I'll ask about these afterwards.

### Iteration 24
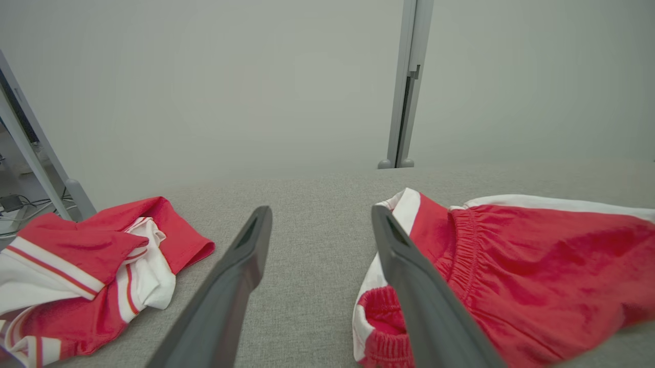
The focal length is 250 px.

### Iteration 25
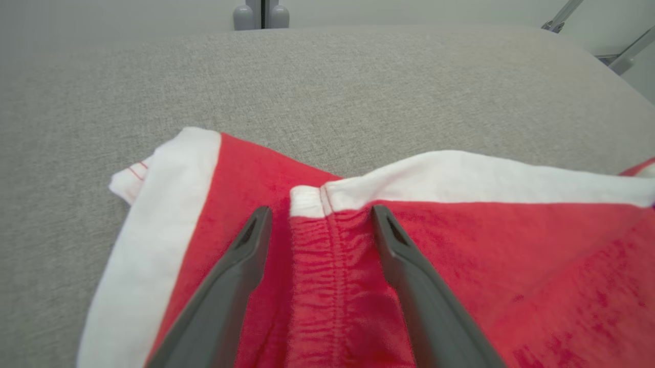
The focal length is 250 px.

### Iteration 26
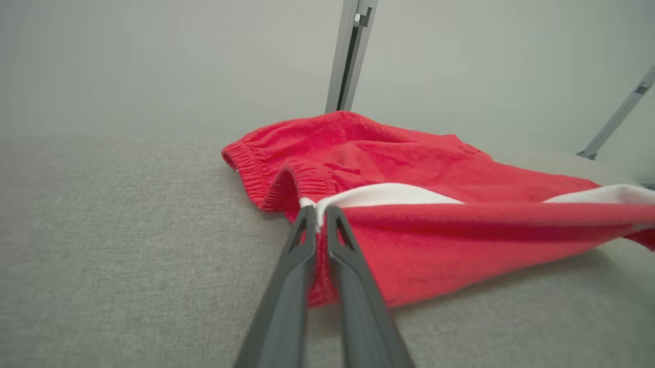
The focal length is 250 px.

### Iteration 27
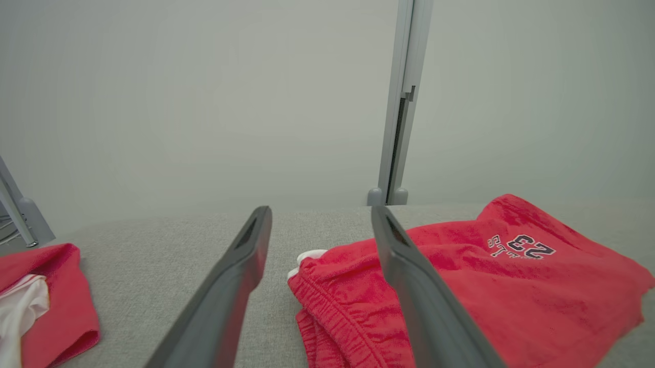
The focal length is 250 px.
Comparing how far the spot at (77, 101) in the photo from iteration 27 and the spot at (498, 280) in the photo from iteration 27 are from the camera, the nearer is the spot at (498, 280) in the photo from iteration 27.
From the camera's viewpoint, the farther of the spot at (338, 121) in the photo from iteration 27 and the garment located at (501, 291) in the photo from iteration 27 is the spot at (338, 121) in the photo from iteration 27.
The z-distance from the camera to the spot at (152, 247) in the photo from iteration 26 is 0.152 m.
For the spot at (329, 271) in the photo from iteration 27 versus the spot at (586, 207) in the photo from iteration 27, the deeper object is the spot at (586, 207) in the photo from iteration 27.
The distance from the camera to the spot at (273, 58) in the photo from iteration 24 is 0.605 m.
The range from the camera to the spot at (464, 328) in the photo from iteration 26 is 0.141 m.
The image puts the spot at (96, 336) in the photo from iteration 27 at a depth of 0.176 m.
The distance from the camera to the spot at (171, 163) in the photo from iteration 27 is 0.621 m.
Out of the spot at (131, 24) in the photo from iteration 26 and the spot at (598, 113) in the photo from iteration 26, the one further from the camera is the spot at (598, 113) in the photo from iteration 26.
